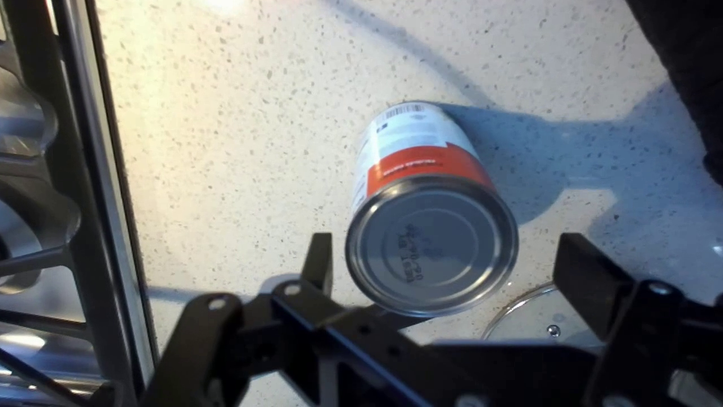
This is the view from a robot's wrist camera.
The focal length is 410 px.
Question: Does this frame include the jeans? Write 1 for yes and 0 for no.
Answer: 0

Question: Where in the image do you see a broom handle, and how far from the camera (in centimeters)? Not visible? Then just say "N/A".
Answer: N/A

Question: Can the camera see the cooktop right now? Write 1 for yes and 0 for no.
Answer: 1

